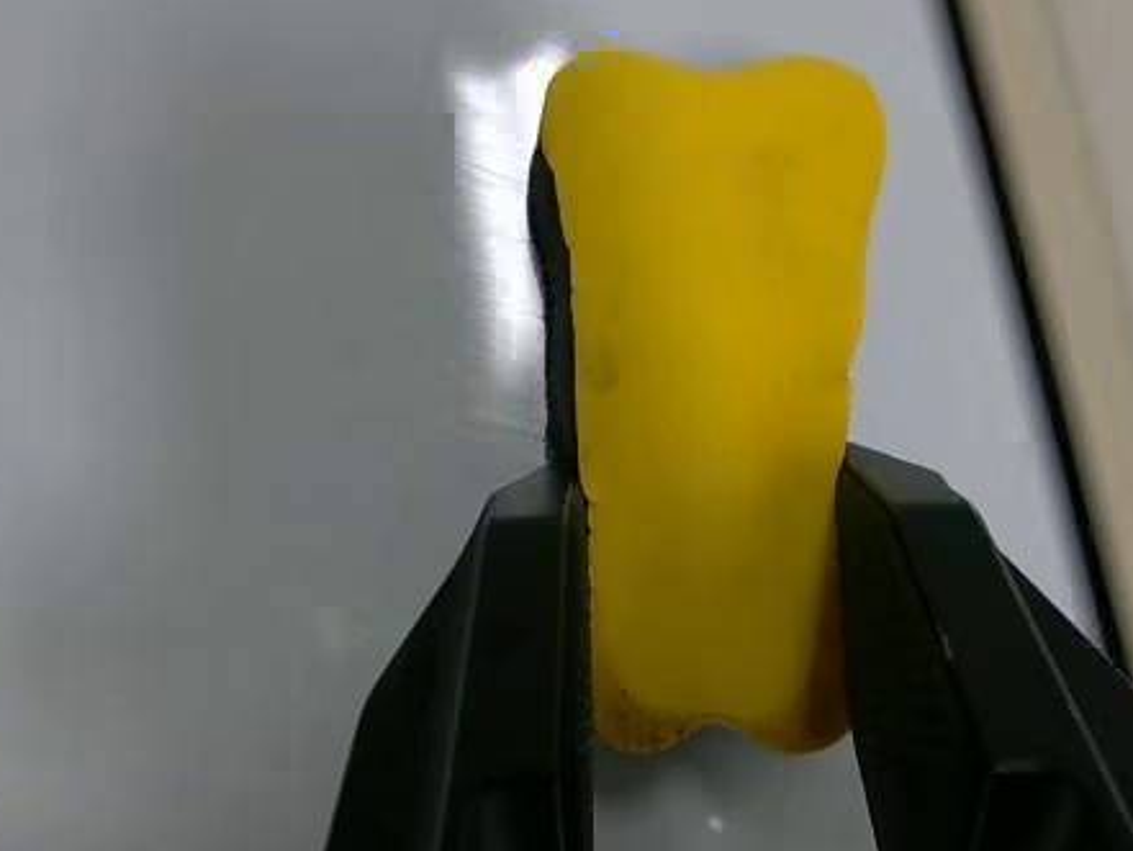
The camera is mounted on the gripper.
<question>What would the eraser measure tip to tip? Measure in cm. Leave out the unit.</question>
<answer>6.3</answer>
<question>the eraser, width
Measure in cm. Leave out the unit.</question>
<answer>2.9</answer>
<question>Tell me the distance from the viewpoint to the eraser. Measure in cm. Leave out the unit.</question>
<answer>9.0</answer>
